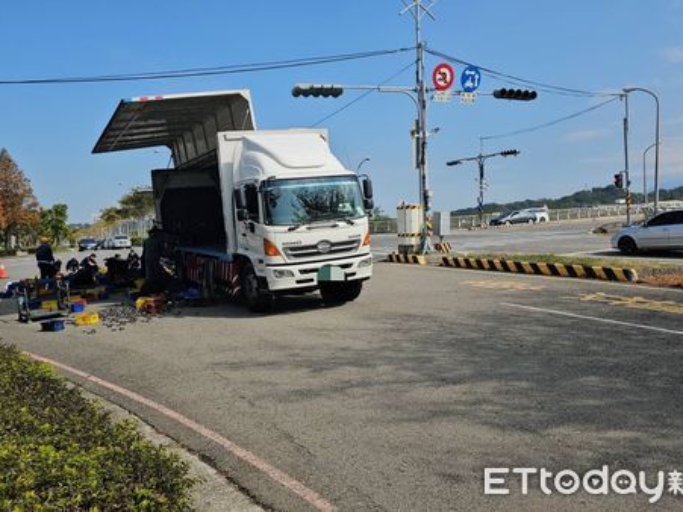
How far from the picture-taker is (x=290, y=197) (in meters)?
11.6

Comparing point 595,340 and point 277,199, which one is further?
point 277,199

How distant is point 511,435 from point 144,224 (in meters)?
61.4

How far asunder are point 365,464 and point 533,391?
2.30m

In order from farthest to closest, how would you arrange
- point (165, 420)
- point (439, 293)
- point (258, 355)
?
point (439, 293)
point (258, 355)
point (165, 420)

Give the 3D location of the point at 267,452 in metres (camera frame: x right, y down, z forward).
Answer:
(-0.57, 1.51, 4.94)

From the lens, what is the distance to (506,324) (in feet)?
31.6

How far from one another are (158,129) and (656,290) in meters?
12.1

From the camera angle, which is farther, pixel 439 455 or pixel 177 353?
pixel 177 353

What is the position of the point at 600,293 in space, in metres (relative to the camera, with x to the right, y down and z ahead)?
(4.93, 0.71, 12.61)

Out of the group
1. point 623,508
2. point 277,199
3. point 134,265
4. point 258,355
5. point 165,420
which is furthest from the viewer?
point 134,265

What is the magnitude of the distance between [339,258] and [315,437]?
21.9ft

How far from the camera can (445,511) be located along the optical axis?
3859mm

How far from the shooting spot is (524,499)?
403cm

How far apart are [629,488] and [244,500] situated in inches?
95.5

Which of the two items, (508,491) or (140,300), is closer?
(508,491)

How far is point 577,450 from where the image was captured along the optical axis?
15.6 ft

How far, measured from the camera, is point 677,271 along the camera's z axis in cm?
1448

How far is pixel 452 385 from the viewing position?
21.4 ft

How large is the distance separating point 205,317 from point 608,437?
27.4 feet

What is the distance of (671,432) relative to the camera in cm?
506

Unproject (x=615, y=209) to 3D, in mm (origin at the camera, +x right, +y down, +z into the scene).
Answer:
(30294, -5118, 73296)

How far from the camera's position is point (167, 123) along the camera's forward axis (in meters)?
15.8
